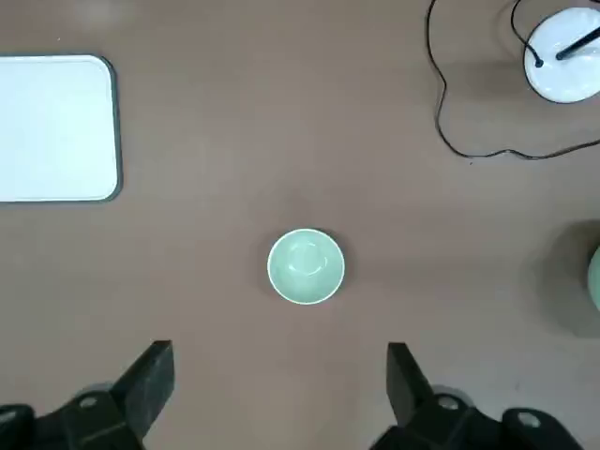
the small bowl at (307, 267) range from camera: 61.2 centimetres
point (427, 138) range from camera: 59.3 centimetres
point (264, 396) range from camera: 65.2 centimetres
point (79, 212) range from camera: 63.2 centimetres
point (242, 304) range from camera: 63.7 centimetres
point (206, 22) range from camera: 58.9 centimetres
